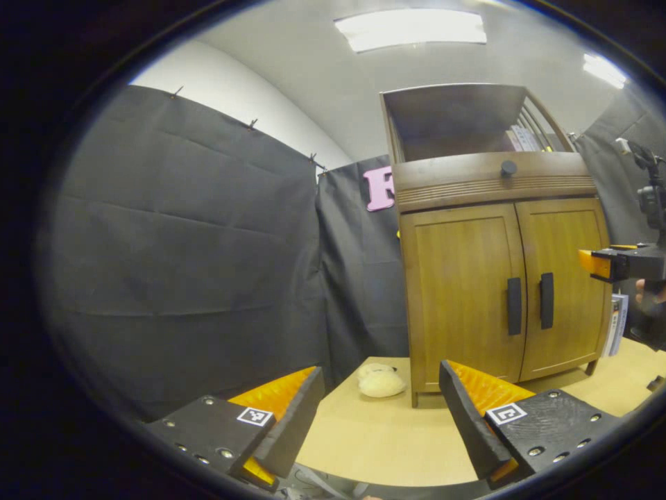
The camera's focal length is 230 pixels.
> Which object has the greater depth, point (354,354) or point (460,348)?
point (354,354)
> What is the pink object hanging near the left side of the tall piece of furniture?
A pink letter-shaped decoration
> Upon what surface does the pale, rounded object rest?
A light wood-coloured tabletop
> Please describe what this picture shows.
A fisheye view shows a gripper with black and orange fingers facing a brown wooden cabinet on a light-coloured table, with dark curtains behind it and another gripper partly visible at the right.
